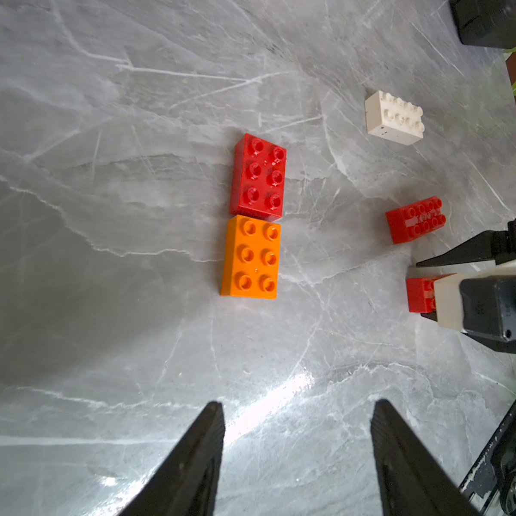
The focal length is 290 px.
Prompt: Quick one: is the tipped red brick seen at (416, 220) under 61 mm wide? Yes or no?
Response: yes

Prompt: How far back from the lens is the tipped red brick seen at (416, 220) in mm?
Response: approximately 287 mm

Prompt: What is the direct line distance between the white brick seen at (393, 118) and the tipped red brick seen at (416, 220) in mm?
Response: approximately 94 mm

